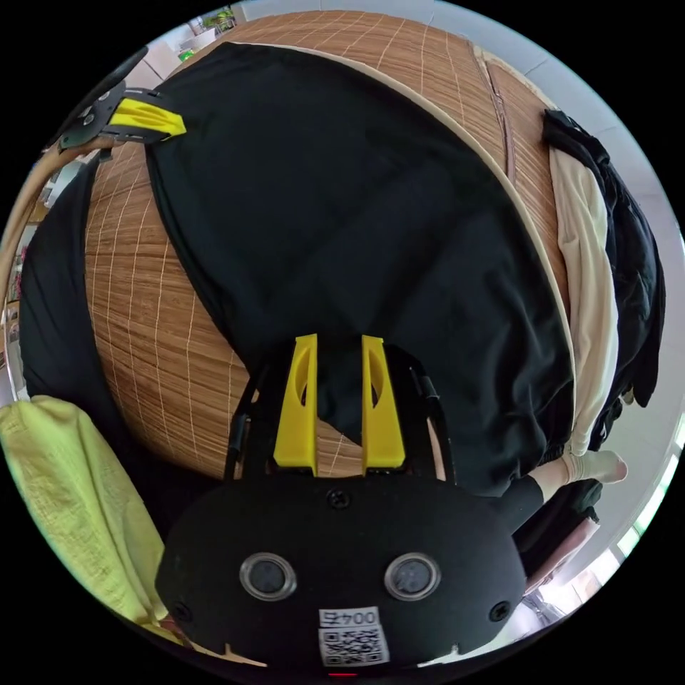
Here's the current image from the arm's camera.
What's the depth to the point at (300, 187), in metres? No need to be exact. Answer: Maybe 0.15 m.
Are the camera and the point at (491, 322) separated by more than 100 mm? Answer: yes
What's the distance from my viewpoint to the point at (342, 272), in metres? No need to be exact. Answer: The depth is 0.17 m.
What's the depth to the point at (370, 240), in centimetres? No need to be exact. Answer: That's 16 cm.
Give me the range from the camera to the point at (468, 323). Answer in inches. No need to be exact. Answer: I'd say 7 in.
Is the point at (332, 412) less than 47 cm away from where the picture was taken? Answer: yes
